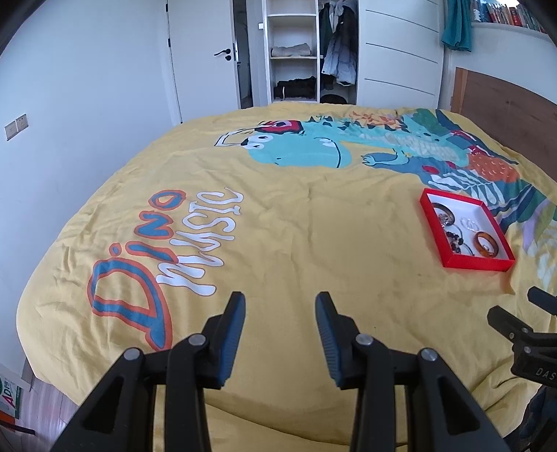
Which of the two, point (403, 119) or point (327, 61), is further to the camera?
point (327, 61)

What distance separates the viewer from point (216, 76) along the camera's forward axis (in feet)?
5.332

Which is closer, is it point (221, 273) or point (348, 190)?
point (221, 273)

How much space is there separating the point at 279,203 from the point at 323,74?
148.9 cm

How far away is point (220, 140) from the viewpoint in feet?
2.604

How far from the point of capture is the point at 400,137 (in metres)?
0.784

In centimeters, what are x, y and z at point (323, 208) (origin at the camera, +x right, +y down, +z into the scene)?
(9.2, -3.7, 45.5)

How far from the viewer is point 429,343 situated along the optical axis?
0.221 m

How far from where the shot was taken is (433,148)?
722 millimetres

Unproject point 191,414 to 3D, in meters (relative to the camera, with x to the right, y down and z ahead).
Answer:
(-0.024, 0.050, 0.041)

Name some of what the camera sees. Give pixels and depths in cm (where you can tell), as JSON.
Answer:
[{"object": "white door", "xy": [207, 58], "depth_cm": 152.7}, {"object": "open wardrobe", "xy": [309, 47], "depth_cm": 132.0}, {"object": "box", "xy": [6, 394]}]

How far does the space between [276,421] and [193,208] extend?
42.1 cm

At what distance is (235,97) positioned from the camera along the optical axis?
5.619 ft

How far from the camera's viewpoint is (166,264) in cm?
33.3

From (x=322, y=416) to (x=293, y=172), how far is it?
515mm

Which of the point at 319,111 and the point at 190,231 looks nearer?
the point at 190,231

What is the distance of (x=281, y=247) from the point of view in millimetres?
371

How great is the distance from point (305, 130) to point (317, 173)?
0.361 m
